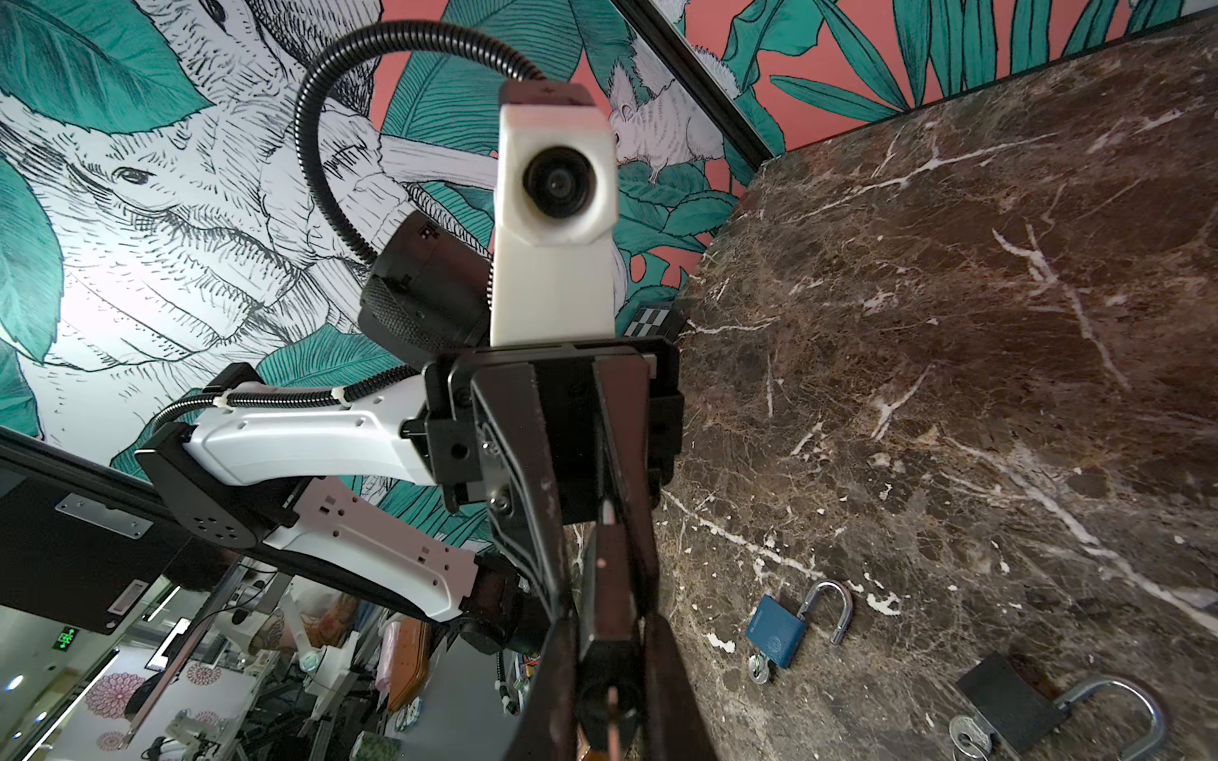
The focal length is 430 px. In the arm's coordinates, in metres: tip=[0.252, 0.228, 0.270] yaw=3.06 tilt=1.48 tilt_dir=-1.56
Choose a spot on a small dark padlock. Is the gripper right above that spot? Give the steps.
Small dark padlock: pixel (607, 659)
Where the gripper would land: (599, 638)
Offset right in the image ≈ 0.015 m
Offset up in the image ≈ -0.013 m
Image right, in the arm's axes = (cos(yaw), sin(yaw)) = (cos(3.06), sin(3.06)) = (-0.997, 0.082)
Image up, in the arm's axes = (-sin(yaw), cos(yaw)) = (-0.082, -0.997)
Move = offset right × image right + offset up × image up = 0.015 × (-0.997, 0.082) + (-0.013) × (-0.082, -0.997) = (-0.014, 0.014) m
Target = tip + move = (0.252, 0.228) + (-0.014, 0.014) = (0.238, 0.242) m
Length of the move = √((-0.014)² + 0.014²) = 0.01980 m
Lined up (within 0.02 m)? 0.01980 < 0.02, so yes
